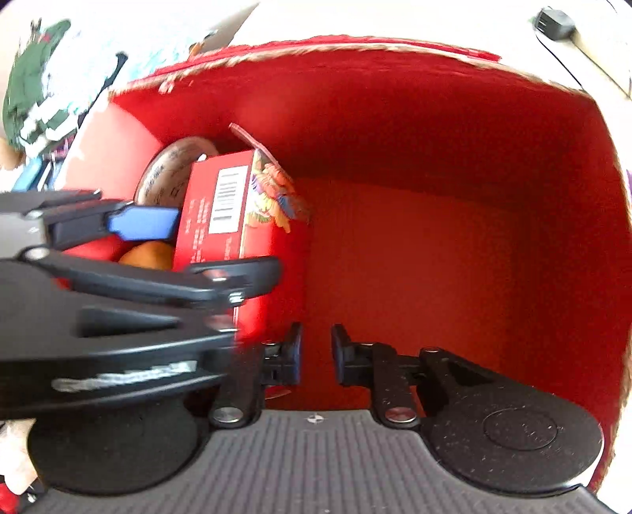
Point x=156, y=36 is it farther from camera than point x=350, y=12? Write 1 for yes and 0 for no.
1

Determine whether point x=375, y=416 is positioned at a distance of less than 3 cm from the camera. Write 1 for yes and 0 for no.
0

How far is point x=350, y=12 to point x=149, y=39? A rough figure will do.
As the crow flies, point x=350, y=12 to point x=149, y=39 is 49 cm.

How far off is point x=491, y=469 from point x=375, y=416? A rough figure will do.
distance from point x=375, y=416 to point x=491, y=469 is roughly 3 cm

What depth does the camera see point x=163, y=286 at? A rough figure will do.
Looking through the camera, point x=163, y=286 is about 11 cm away.

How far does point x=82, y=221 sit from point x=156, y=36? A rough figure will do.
The distance from point x=156, y=36 to point x=82, y=221 is 58 cm.

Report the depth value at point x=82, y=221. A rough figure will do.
In camera coordinates, point x=82, y=221 has a depth of 17 cm.

